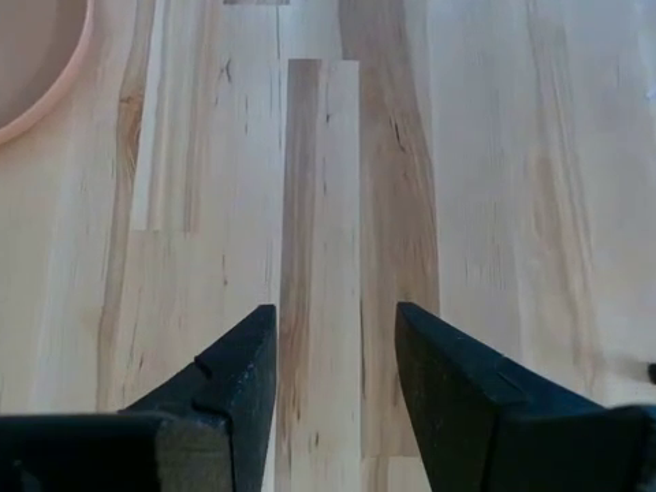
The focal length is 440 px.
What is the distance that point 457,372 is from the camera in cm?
7.4

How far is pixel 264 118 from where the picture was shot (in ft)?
0.875

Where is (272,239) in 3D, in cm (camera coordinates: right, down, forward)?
(-3.2, -0.3, 25.1)

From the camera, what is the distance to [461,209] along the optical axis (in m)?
0.262

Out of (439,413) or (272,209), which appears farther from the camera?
(272,209)

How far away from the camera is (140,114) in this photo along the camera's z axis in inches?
10.33

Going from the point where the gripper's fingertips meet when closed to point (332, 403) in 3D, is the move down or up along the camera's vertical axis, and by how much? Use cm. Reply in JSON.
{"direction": "down", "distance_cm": 6.4}

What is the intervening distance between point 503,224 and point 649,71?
0.142 m

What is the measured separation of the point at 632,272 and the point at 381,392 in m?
0.157

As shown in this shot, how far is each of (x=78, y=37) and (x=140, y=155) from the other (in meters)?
0.087

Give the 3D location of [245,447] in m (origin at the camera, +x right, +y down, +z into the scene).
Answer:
(-0.013, 0.031, 0.066)

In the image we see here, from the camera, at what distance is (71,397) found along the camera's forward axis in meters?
0.225

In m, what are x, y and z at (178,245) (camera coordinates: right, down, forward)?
(-0.085, 0.000, 0.246)

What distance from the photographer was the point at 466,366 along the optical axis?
0.243 ft

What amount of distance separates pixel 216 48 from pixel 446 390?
0.264 metres

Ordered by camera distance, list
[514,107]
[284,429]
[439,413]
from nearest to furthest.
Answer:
1. [439,413]
2. [284,429]
3. [514,107]

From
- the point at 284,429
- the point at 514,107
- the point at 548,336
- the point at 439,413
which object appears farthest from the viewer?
the point at 514,107

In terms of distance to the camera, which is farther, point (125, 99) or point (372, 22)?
point (372, 22)

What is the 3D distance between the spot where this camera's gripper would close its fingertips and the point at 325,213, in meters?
0.151

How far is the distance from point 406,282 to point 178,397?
0.658ft

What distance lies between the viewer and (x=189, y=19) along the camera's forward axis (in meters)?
0.279

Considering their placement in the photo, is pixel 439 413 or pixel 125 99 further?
pixel 125 99

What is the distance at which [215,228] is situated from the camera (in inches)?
9.84

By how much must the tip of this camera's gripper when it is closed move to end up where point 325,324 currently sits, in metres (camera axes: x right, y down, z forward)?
(-0.004, 0.024, 0.133)

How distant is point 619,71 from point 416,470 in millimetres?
269

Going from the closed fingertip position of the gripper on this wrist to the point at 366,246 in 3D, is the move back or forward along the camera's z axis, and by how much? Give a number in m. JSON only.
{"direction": "forward", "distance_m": 0.144}

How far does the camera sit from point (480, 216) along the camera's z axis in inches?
10.31
